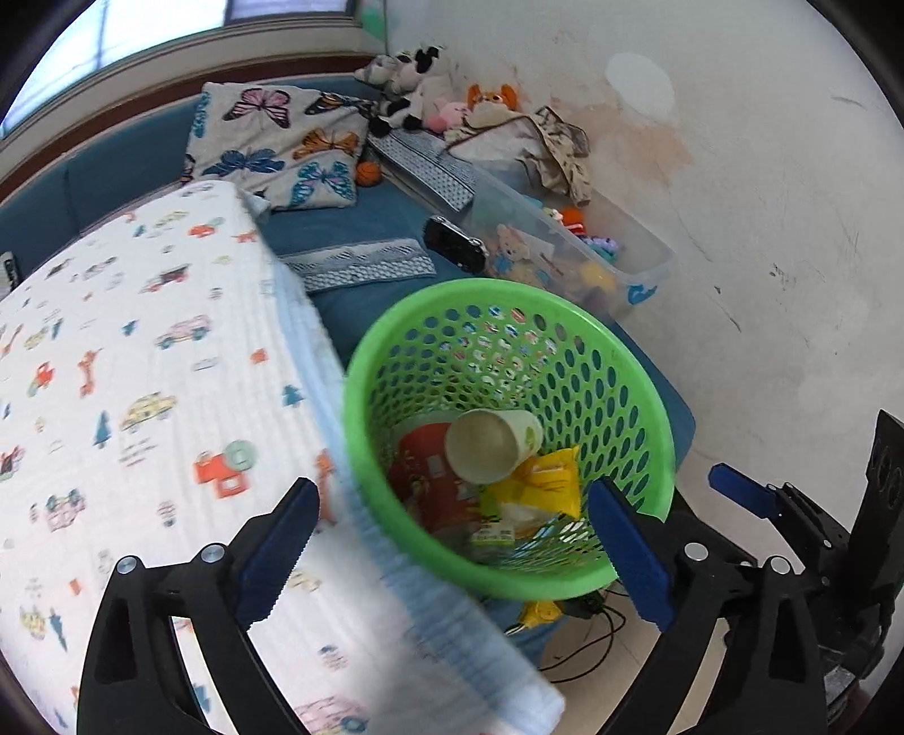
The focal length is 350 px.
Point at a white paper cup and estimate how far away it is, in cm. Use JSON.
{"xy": [487, 442], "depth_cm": 30.8}
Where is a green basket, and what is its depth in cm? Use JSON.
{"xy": [475, 343], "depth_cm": 35.5}
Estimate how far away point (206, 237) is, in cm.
28.1
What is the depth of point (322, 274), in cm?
70.6
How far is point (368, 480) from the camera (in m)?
0.189
